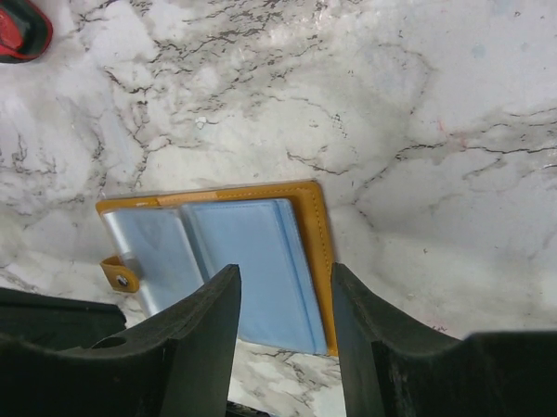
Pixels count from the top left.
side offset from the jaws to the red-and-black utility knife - Left by 13.4 cm.
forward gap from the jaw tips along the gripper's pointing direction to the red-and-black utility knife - 11.6 cm.
